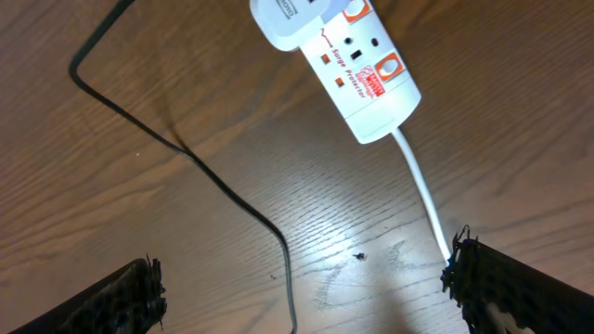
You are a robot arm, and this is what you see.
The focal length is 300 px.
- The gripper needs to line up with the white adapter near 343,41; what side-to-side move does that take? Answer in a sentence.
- Laterally, the white adapter near 343,41 lies away from the gripper tips by 39 millimeters right.
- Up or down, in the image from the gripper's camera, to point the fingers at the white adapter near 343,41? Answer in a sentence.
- As shown by the wrist cam, the gripper reaches the white adapter near 343,41 in aim by moving up.
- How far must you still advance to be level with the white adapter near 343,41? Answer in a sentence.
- The along-axis distance from the fingertips to the white adapter near 343,41 works out to 190 millimeters.
